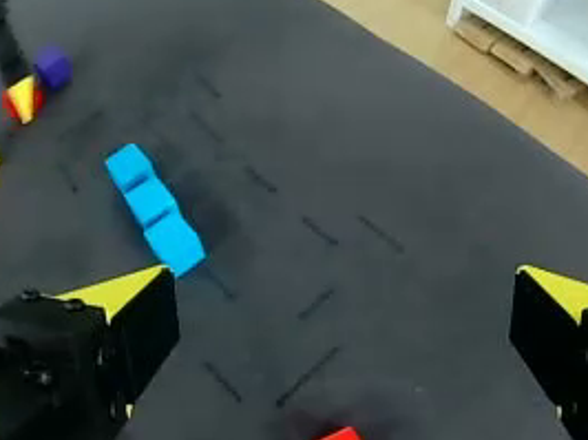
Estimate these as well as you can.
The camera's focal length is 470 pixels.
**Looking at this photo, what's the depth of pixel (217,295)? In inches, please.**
Its depth is about 13.2 in.

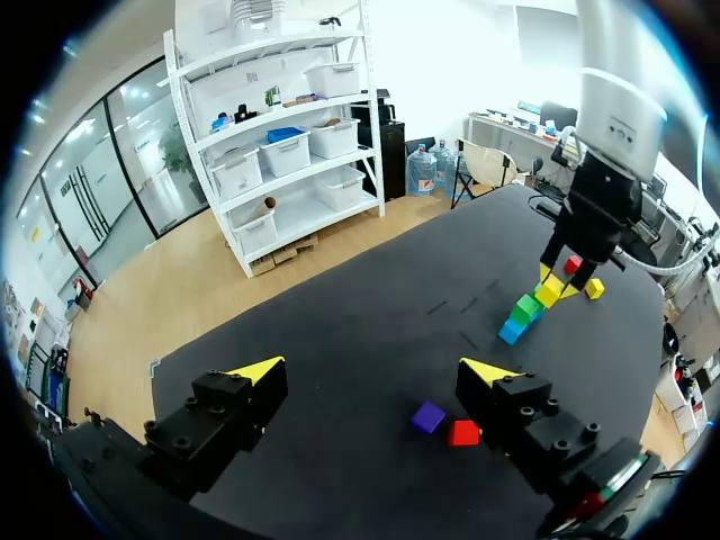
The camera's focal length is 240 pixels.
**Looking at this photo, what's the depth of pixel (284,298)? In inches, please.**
Its depth is about 15.8 in.

